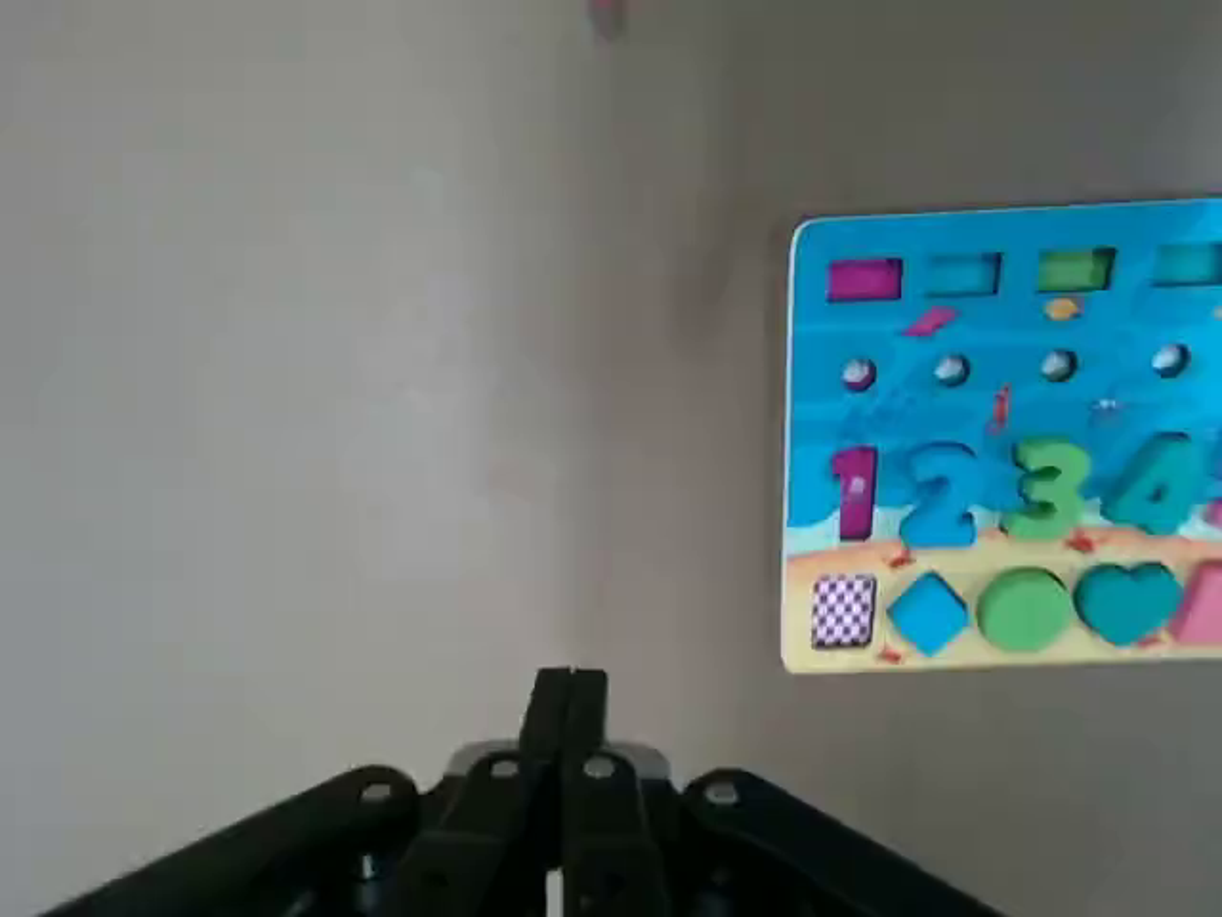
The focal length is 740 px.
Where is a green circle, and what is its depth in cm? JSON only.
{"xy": [1024, 610], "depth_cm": 29.1}
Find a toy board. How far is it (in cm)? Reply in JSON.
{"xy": [1003, 392], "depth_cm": 26.5}
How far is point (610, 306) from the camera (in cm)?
26.2
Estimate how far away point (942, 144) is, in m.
0.241
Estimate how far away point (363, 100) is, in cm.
24.1
